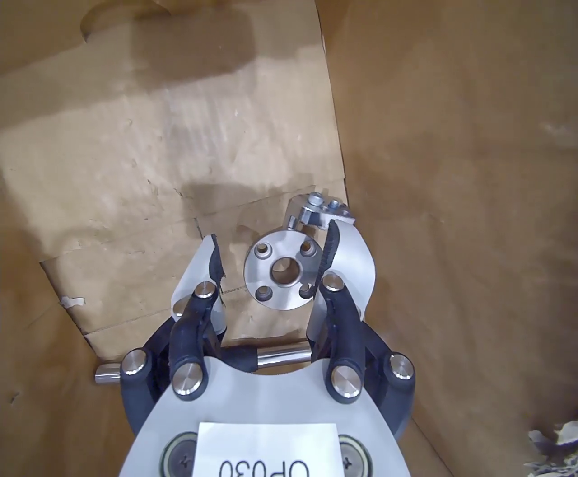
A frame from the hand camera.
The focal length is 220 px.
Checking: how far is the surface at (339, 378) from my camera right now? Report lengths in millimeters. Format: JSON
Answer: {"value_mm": 72}
